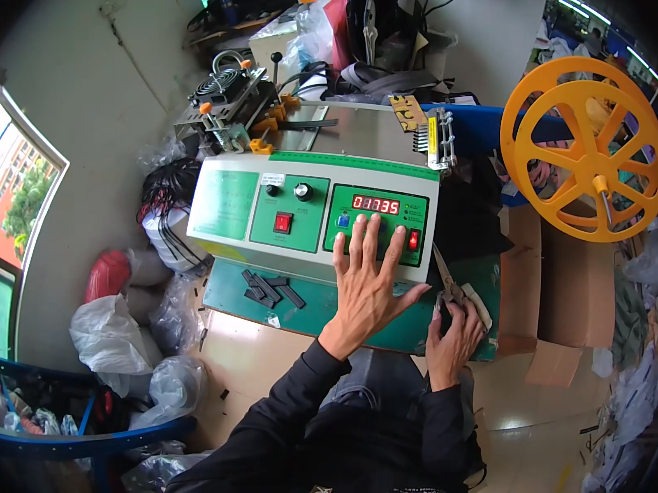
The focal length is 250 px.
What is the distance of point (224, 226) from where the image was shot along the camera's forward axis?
38.6 cm

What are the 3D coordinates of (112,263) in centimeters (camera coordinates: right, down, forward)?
(-103.8, 7.4, 87.7)

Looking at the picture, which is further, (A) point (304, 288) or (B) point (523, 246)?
(B) point (523, 246)

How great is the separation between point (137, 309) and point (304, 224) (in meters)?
1.16

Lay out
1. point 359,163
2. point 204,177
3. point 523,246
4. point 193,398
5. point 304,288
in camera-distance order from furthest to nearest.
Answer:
point 193,398 → point 523,246 → point 304,288 → point 204,177 → point 359,163

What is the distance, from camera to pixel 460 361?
352mm

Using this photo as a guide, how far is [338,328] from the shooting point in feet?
1.06

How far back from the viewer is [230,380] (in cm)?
108.2

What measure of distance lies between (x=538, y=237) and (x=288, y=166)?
0.79m

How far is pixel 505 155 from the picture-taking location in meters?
0.37

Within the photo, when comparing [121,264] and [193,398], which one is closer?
[193,398]

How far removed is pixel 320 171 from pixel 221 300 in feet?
1.06

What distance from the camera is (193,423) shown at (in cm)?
91.7

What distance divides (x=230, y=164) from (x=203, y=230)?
0.12 m

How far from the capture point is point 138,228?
1.03 metres

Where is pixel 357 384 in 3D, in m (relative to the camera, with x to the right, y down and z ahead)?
(0.058, 0.279, 0.456)

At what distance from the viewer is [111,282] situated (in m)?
0.86

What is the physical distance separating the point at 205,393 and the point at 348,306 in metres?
1.13

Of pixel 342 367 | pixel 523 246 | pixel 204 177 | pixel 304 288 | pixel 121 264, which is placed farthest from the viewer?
pixel 121 264

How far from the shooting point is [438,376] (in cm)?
35.0

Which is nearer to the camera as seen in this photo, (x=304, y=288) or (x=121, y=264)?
(x=304, y=288)

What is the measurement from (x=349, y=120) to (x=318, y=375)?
616mm

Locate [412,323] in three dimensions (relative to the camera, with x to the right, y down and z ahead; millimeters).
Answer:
(149, 136, 418)
